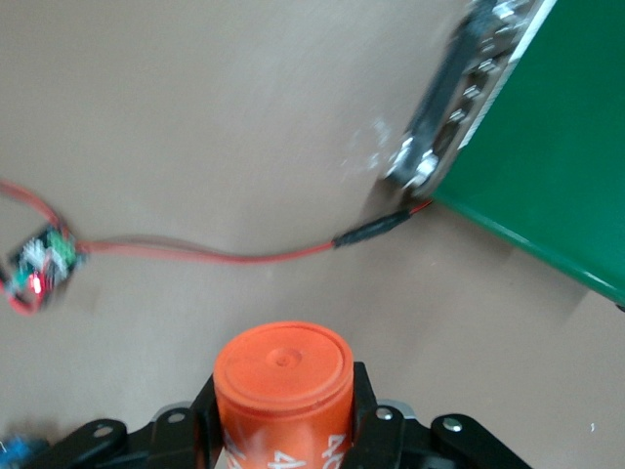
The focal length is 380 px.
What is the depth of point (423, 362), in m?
0.31
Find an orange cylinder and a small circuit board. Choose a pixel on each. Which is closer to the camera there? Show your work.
Orange cylinder: at (283, 391), depth ≈ 11.1 cm
Small circuit board: at (39, 264), depth ≈ 27.4 cm
Compare the depths: 11.1 < 27.4
Answer: orange cylinder
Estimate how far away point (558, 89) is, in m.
0.19
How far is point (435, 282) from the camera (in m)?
0.29
